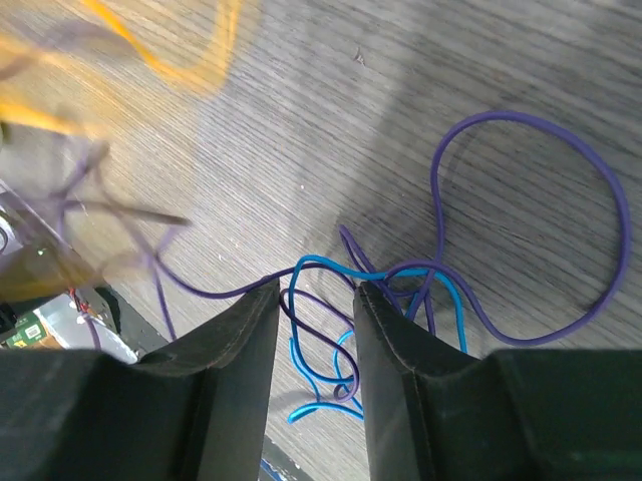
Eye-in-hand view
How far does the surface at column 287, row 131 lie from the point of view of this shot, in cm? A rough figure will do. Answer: 13 centimetres
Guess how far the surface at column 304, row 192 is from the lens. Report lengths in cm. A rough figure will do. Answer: 14 centimetres
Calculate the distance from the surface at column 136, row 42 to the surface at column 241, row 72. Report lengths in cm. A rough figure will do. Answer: 6 centimetres
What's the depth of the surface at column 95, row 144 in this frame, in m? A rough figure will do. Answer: 0.23 metres
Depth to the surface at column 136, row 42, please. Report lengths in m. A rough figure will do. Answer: 0.16 metres
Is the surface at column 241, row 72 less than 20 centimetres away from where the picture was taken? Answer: yes
